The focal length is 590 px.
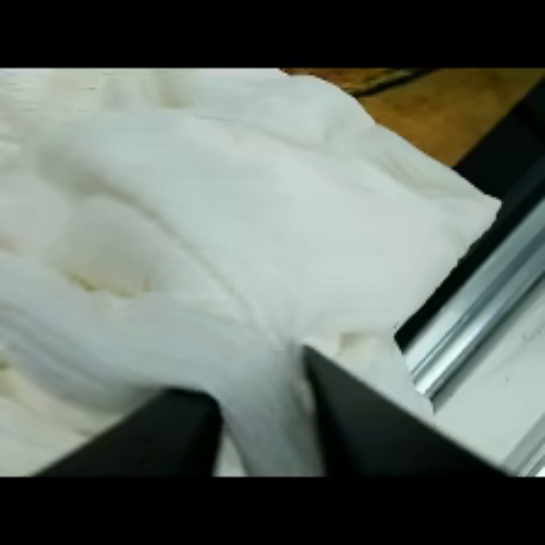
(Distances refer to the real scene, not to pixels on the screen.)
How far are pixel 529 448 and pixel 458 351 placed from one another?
0.083m

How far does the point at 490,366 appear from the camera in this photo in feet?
1.299

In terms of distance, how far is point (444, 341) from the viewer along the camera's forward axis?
1.287 feet

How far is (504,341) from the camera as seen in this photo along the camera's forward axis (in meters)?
0.398

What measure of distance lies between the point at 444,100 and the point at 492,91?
36mm

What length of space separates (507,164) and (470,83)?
59 mm

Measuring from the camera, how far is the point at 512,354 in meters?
0.398

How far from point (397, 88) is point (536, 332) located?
0.190 meters

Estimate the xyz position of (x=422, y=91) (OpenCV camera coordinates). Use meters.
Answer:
(0.110, -0.126, 0.384)

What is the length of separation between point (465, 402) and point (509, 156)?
16.9 centimetres

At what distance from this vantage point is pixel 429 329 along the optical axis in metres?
0.391

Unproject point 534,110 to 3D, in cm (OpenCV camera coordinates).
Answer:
(19.0, -11.6, 39.6)

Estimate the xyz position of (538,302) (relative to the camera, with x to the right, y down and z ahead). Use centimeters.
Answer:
(19.5, 1.4, 40.0)

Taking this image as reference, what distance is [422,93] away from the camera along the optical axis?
384mm

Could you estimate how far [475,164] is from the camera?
39.0cm

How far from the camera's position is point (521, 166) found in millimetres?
396

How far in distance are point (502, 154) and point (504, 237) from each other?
5.6 cm

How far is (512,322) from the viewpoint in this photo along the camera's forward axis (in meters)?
0.398
